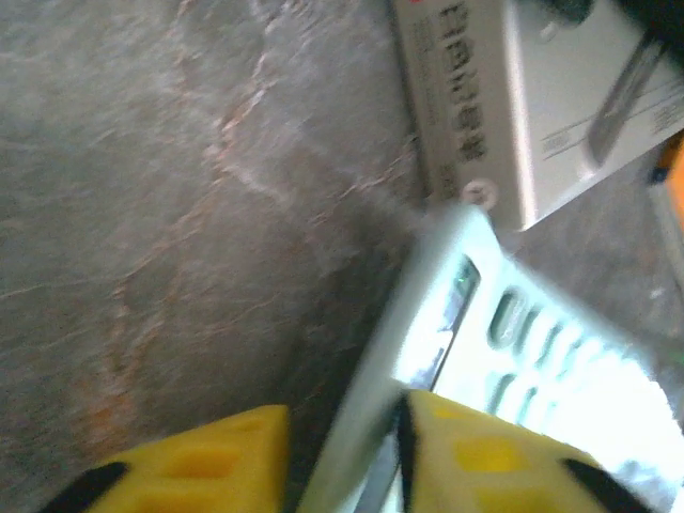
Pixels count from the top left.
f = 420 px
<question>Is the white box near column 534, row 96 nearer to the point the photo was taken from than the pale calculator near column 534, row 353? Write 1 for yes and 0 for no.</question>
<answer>1</answer>
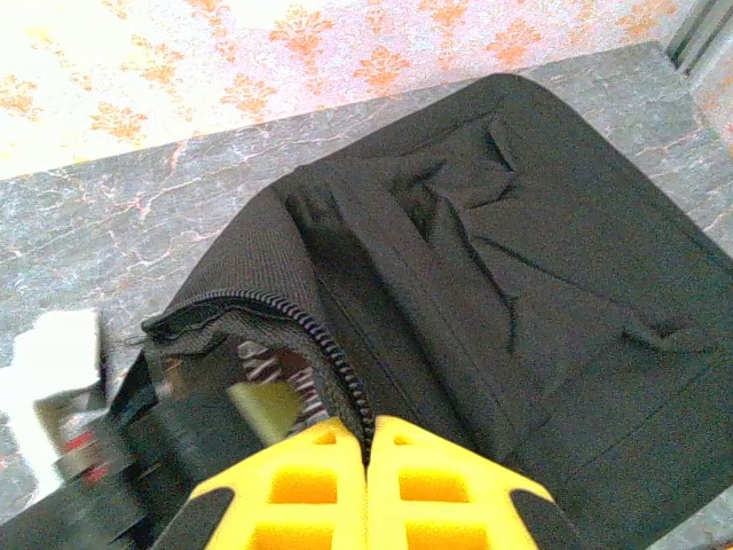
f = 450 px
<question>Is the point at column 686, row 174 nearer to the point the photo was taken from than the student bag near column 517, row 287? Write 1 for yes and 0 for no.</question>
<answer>0</answer>
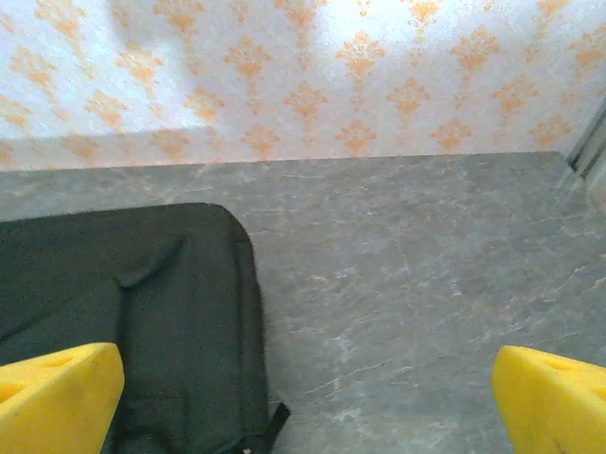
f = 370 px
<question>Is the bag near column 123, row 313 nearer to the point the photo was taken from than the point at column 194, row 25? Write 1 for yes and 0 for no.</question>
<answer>1</answer>
